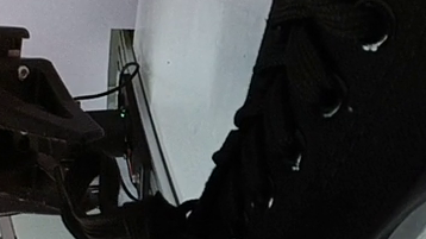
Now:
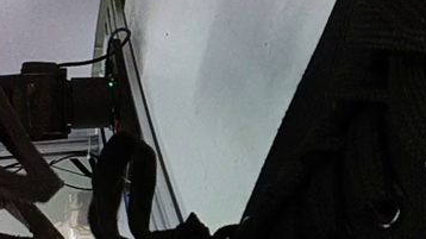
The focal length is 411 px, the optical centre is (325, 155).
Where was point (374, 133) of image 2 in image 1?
[278, 89]
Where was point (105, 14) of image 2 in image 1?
[116, 52]
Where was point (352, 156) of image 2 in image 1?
[266, 113]
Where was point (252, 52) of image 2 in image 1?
[235, 66]
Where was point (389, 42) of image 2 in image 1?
[286, 13]
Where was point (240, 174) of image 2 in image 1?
hidden
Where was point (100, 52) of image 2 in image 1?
[113, 89]
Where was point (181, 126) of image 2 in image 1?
[184, 146]
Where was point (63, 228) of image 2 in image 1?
out of view
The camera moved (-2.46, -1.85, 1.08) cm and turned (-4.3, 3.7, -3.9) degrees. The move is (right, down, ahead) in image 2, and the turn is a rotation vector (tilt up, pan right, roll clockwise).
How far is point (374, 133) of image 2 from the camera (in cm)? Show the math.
Same point in image 1: (278, 89)
Lens distortion: small
With the camera's turn undone = (278, 89) rotated by (4.3, -3.7, 3.9) degrees = (256, 52)
Parallax in x = 256 - 374 = -118 px
Pixels from centre = 256 - 325 = -69 px
Depth = (focal length × move right - pixels from centre × move ahead) / parallax = (411 × (-2.46) - (-69) × 1.08) / (-118) = (-1011.06 - (-74.52)) / (-118) = -936.54 / (-118) = 7.9 cm
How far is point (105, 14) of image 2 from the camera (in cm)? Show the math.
Same point in image 1: (116, 52)
Lens distortion: too large to triangulate
Depth ≈ 53.1 cm
